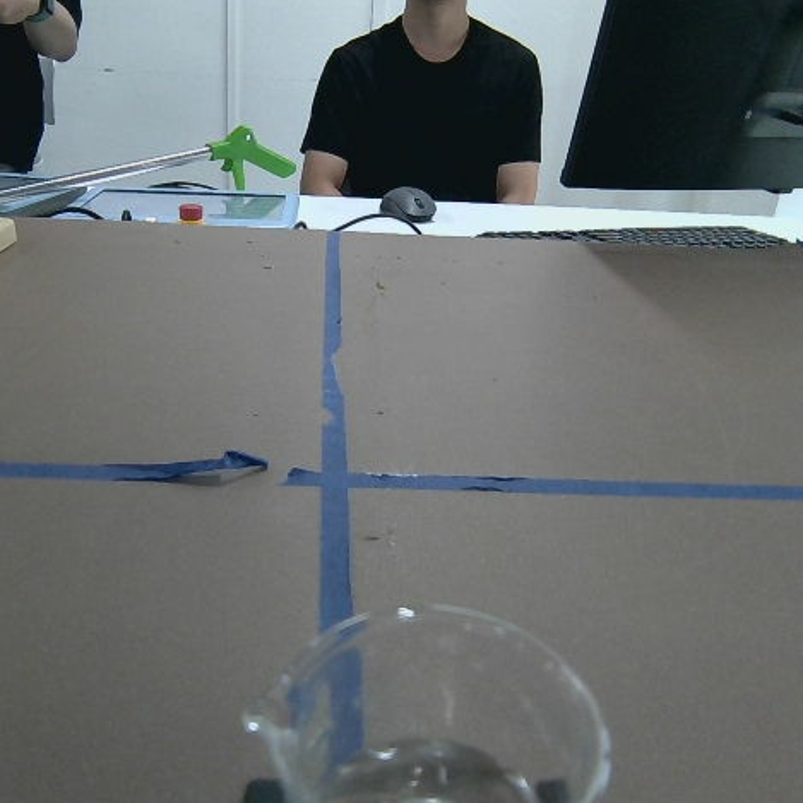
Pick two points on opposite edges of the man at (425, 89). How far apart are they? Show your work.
Real size ~ 44.3 cm
Edges: (319, 85), (540, 94)
Apparent size = sqrt((540 - 319)**2 + (94 - 85)**2) = 221 px
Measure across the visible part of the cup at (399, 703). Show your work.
Real size ~ 8.8 cm
Edges: (252, 703), (596, 703)
Apparent size = 596 - 252 = 344 px
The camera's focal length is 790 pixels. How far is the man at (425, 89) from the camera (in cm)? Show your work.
Depth = focal length * real size / apparent size = 790 * 44.3 / 221 = 158.4 cm
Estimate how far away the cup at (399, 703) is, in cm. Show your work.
Depth = focal length * real size / apparent size = 790 * 8.8 / 344 = 20.2 cm
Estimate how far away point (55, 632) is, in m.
0.218
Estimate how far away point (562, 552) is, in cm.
26.5
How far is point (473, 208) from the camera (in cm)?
128.5
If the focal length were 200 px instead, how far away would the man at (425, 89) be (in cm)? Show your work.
Depth = focal length * real size / apparent size = 200 * 44.3 / 221 = 40.1 cm
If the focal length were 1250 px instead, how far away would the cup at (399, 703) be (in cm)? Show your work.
Depth = focal length * real size / apparent size = 1250 * 8.8 / 344 = 32.0 cm
